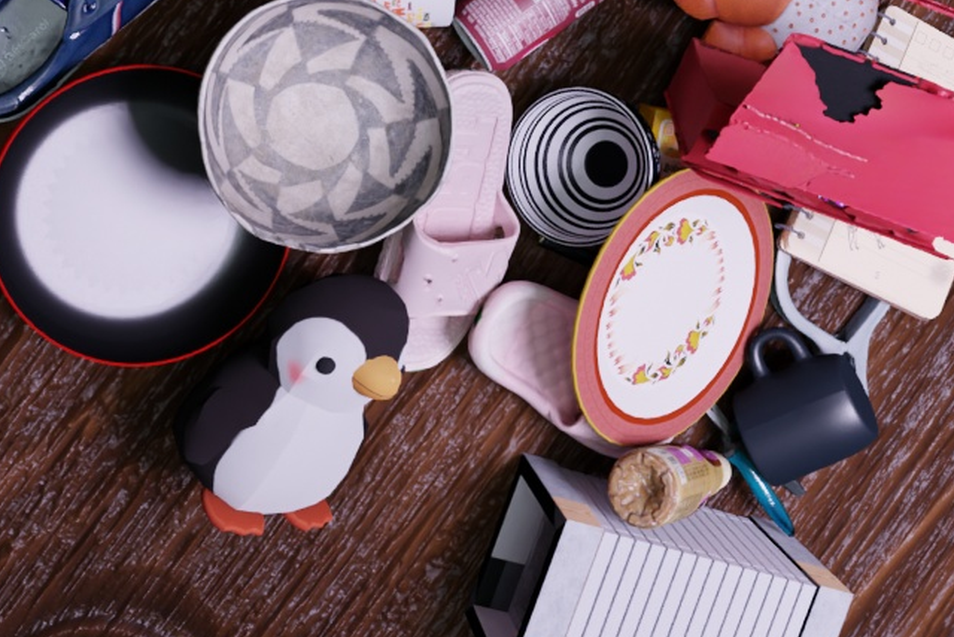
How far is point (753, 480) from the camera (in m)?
1.142
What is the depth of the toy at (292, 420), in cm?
98.6
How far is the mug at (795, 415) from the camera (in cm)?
112.1
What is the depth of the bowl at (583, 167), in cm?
105.8
